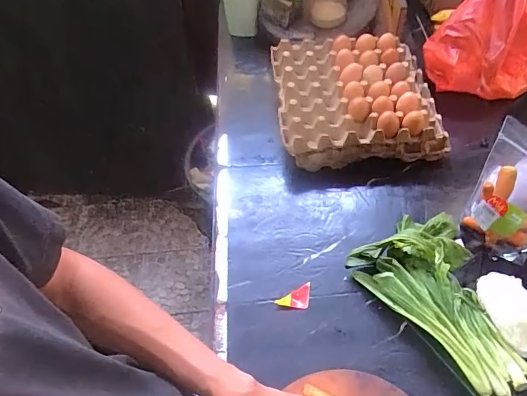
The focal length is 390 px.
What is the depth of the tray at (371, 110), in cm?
80.8
